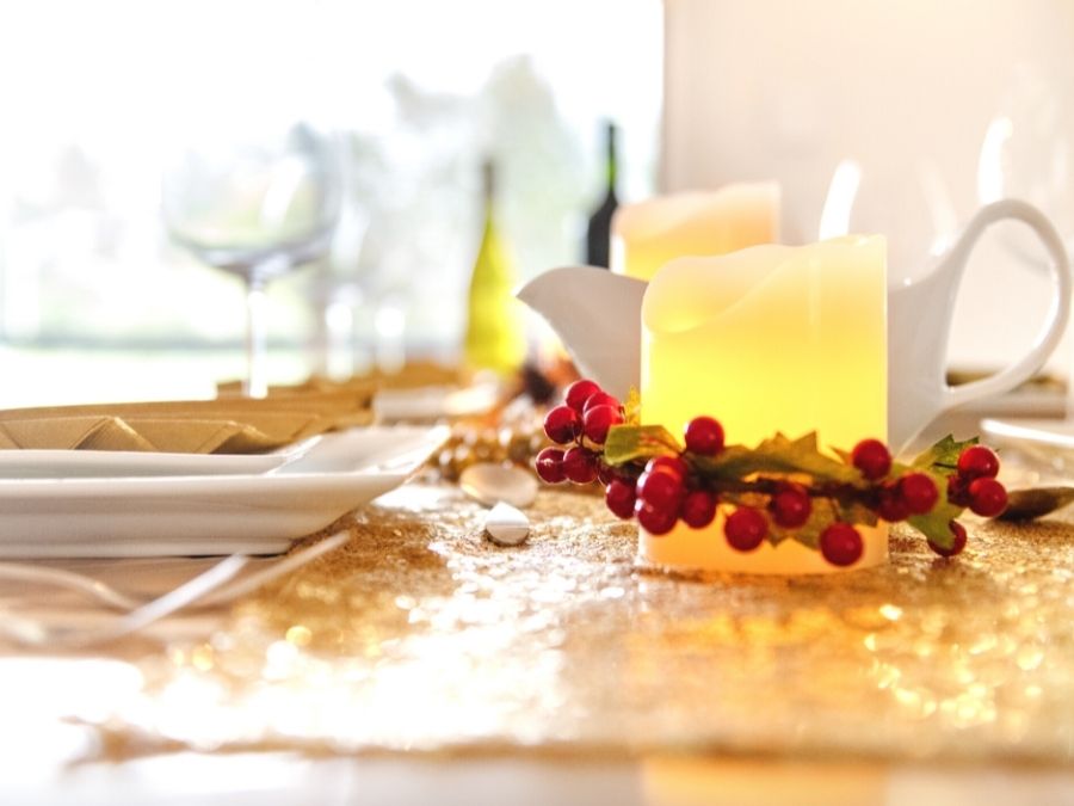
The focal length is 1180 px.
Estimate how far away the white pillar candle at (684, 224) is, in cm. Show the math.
Edge pixels: (609, 247), (781, 212)
Actual size ~ 10.4 cm
Apparent size = sqrt((781 - 609)**2 + (247 - 212)**2) = 176 px
Distance = focal length * actual size / apparent size = 1180 * 10.4 / 176 = 69.7 cm
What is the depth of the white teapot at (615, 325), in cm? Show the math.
Edge pixels: (565, 349), (1070, 272)
Actual size ~ 22.7 cm
Apparent size = sqrt((1070 - 565)**2 + (349 - 272)**2) = 511 px
Distance = focal length * actual size / apparent size = 1180 * 22.7 / 511 = 52.4 cm
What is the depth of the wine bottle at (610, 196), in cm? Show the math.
Edge pixels: (616, 126), (594, 266)
Actual size ~ 21.7 cm
Apparent size = sqrt((616 - 594)**2 + (266 - 126)**2) = 142 px
Distance = focal length * actual size / apparent size = 1180 * 21.7 / 142 = 180.3 cm
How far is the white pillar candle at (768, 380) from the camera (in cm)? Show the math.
Edge pixels: (762, 246), (762, 574)
Actual size ~ 11.7 cm
Apparent size = 574 - 246 = 328 px
Distance = focal length * actual size / apparent size = 1180 * 11.7 / 328 = 42.1 cm
